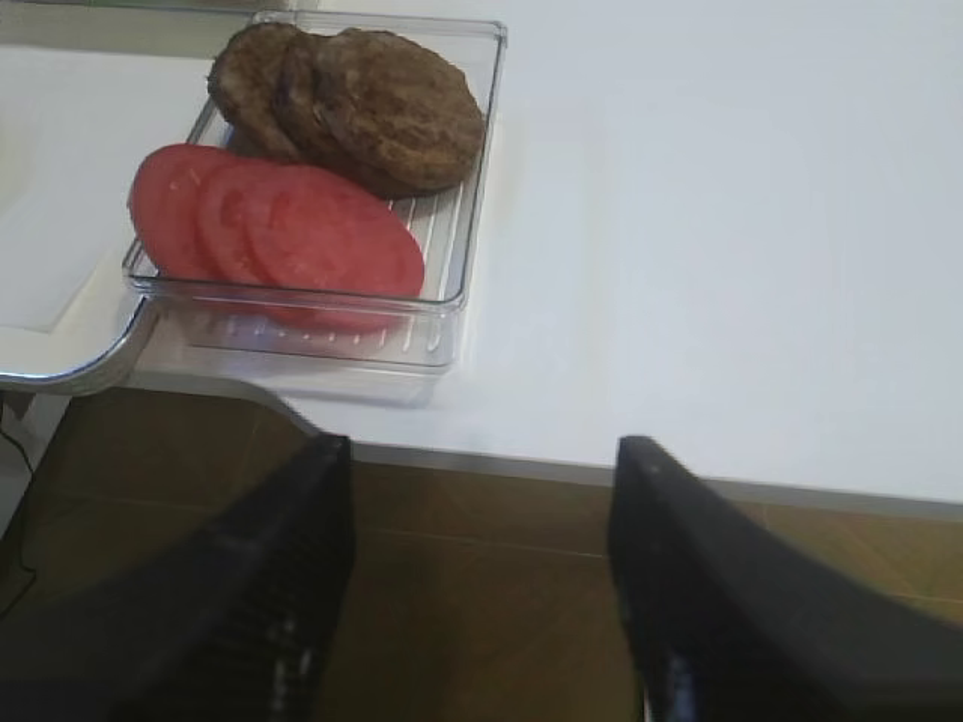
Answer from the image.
Relative to the gripper, is the patty at (396, 104) on the left? Reply YES or NO.
YES.

How far should you strafe to line up with the red slice at (161, 203) in cm?
Left by 12.6 centimeters.

How far away along the pointing direction is the patty at (396, 104) from the gripper fingertips in cm?
27.1 centimeters.

